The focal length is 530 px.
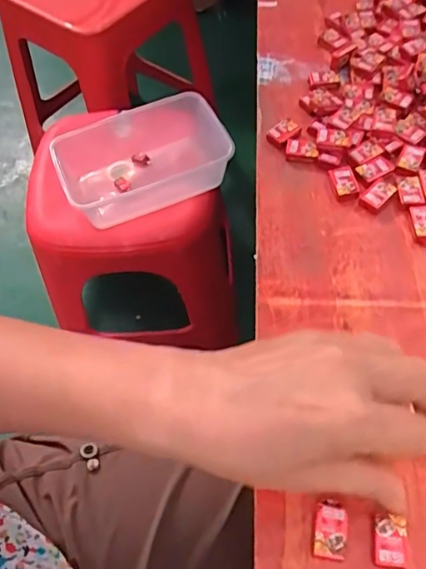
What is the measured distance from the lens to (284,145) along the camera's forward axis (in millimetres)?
414

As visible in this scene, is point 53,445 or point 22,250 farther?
point 22,250

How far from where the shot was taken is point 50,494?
376 mm

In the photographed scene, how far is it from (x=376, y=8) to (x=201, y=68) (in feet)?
2.48

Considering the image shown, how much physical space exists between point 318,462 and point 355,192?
0.22 m

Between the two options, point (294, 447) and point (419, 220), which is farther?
point (419, 220)

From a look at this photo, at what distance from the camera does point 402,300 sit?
0.35 m

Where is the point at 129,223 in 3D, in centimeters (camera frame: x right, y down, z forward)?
(-12.2, -9.0, 76.7)

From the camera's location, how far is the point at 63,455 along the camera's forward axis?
396 mm

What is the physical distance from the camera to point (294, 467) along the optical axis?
22.6 centimetres

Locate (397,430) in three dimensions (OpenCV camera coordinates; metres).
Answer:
(0.078, 0.061, 0.224)

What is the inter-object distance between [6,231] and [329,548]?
1.10m

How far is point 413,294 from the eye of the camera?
0.35m

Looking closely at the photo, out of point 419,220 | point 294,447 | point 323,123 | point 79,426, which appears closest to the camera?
point 294,447

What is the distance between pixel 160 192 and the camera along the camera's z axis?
0.74 meters

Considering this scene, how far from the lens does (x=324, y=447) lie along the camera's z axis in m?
0.22

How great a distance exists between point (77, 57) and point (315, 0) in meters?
0.65

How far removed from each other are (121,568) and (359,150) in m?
0.34

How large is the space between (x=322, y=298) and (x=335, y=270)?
0.02 metres

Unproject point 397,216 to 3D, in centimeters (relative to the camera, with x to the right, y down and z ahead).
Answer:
(13.3, -4.9, 37.9)

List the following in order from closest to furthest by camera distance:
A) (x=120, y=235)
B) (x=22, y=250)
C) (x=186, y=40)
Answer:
(x=120, y=235) → (x=186, y=40) → (x=22, y=250)

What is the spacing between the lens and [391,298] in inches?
13.74

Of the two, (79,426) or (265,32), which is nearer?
(79,426)
